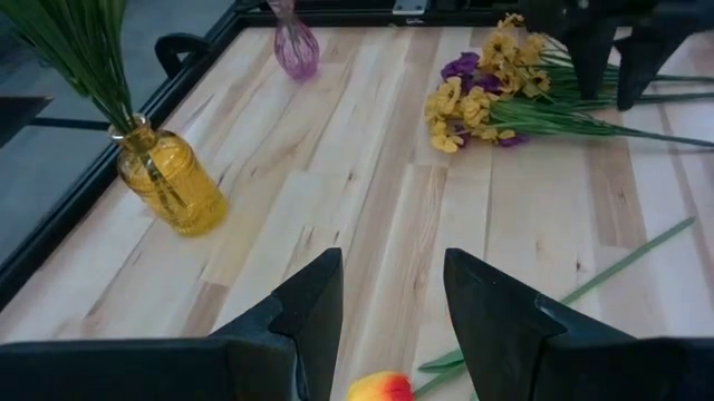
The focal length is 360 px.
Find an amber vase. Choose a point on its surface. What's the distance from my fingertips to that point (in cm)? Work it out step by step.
Where the fingertips would meet: pixel (394, 267), depth ≈ 11.0 cm
Amber vase: pixel (162, 173), depth ≈ 31.8 cm
Forward = object depth − fingertip depth = 31.8 − 11.0 = 20.8 cm
Right of the fingertips ≈ -18.5 cm
Down from the fingertips ≈ -4.6 cm
Distance = √(forward² + right² + down²) = √(20.8² + (-18.5)² + (-4.6)²) = 28.2 cm
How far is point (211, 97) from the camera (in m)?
0.540
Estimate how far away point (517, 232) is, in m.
0.332
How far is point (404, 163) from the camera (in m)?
0.405
